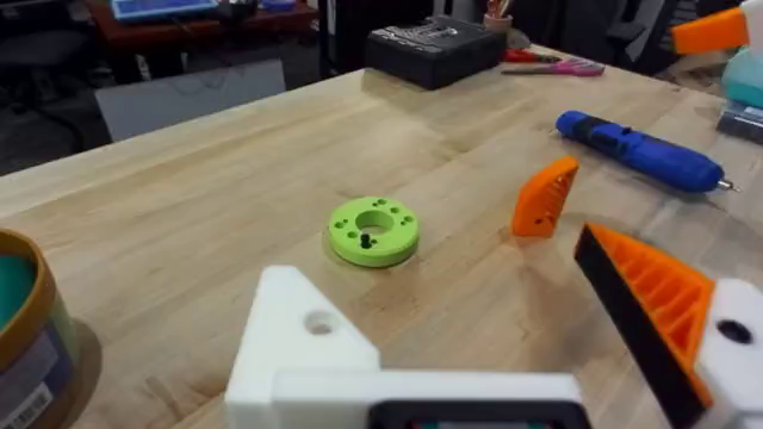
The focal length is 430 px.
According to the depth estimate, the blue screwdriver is 54.3 centimeters from the camera.
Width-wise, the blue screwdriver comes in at 4.6 centimeters.
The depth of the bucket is 23.2 centimeters.
